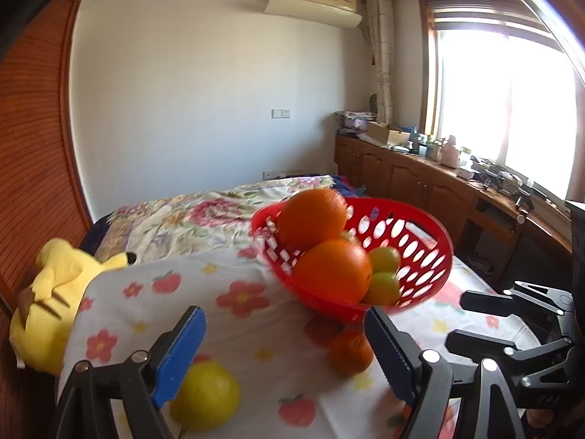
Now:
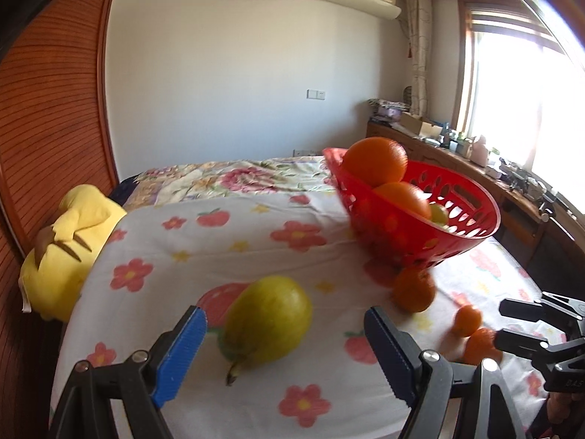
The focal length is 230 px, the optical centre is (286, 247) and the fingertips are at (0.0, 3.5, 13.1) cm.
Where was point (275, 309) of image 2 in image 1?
[200, 398]
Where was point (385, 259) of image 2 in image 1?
[326, 318]
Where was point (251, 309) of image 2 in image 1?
[182, 396]
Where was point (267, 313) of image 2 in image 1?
[194, 402]
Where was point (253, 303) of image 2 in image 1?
[183, 392]
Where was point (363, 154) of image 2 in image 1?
[297, 213]
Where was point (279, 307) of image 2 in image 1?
[203, 396]
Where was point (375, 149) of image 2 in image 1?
[310, 205]
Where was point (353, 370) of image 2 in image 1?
[286, 433]
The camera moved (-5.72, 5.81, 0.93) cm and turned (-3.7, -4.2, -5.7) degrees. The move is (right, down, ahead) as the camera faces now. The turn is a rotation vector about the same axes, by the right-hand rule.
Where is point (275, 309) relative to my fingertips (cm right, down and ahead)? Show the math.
Match in image 1: (200, 398)
Lens distortion: too large to triangulate
Estimated depth ≈ 13.7 cm
Right of the camera = (x − centre x) × depth / focal length = (275 − 286) × 13.7 / 230 = -0.7 cm
Down from the camera = (y − centre y) × depth / focal length = (309 − 247) × 13.7 / 230 = 3.7 cm
Offset = (right, down, depth) − fingertips = (-0.7, 3.7, 13.7) − (0.0, 3.5, 13.1) = (-0.7, 0.2, 0.6) cm
Between the fingers? maybe
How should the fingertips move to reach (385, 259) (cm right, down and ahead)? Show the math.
Match in image 1: (326, 318)
Lens distortion: too large to triangulate
Estimated depth ≈ 25.0 cm
Right of the camera ≈ 11.6 cm
Down from the camera ≈ 1.4 cm
Offset = (right, down, depth) − fingertips = (11.6, 1.4, 25.0) − (0.0, 3.5, 13.1) = (11.6, -2.1, 11.9) cm
Between the fingers? no
